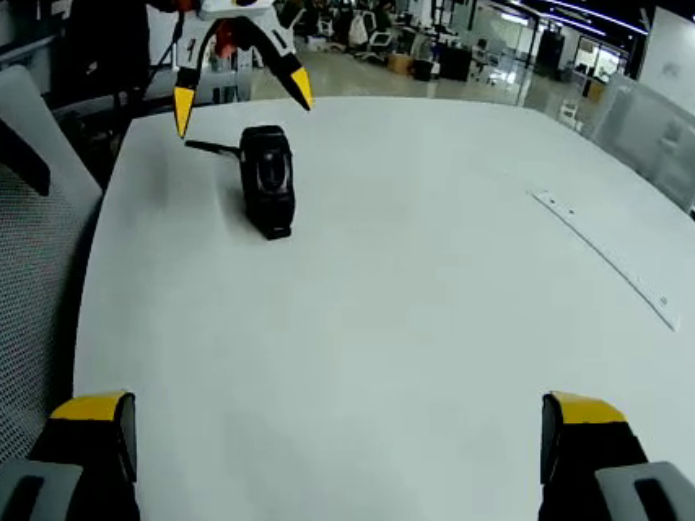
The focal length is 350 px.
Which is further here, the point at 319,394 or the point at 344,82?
the point at 344,82

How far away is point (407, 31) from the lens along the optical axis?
4251 mm

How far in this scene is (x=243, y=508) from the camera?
151 millimetres

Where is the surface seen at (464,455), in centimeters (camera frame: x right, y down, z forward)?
(7.7, 12.7, 19.0)

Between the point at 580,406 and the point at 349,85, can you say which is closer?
the point at 580,406

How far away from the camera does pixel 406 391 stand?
22.3cm

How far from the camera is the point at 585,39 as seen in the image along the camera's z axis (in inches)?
160.51

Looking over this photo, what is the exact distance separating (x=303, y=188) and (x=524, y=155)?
1.537 ft

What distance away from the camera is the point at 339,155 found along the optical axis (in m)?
0.47

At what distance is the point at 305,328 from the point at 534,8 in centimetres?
712.0

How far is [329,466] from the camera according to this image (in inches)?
7.06

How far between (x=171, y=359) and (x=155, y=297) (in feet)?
0.21

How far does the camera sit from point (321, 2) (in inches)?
180.20

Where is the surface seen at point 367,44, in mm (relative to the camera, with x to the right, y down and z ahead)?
(330, -3187, 4414)

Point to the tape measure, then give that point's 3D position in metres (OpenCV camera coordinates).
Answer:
(266, 176), at (-0.073, -0.075, 0.300)

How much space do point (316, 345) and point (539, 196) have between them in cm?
42.5

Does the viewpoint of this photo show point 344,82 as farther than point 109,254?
Yes

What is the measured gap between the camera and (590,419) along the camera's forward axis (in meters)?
0.08
